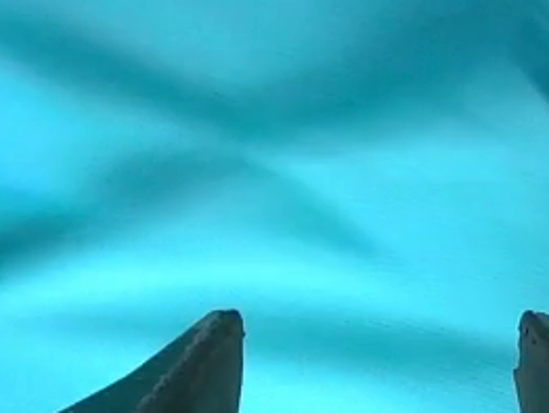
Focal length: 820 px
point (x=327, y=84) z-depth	18.7 cm
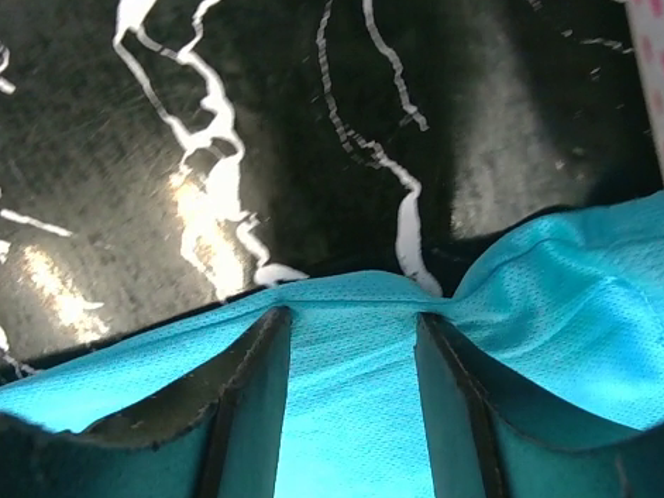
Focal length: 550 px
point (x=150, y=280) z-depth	14.9 cm
